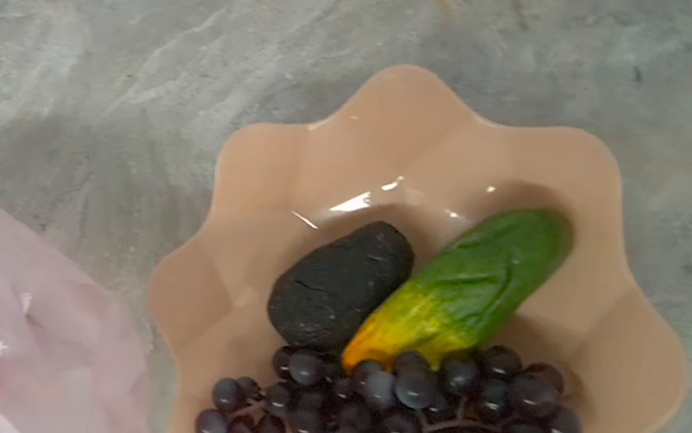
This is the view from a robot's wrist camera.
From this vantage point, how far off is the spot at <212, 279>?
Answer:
35.1 cm
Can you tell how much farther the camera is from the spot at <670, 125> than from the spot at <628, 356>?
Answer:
7.8 cm
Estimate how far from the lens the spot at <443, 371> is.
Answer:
30.7 cm
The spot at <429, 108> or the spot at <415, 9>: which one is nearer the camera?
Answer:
The spot at <429, 108>
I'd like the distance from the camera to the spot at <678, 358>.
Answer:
28.1 cm
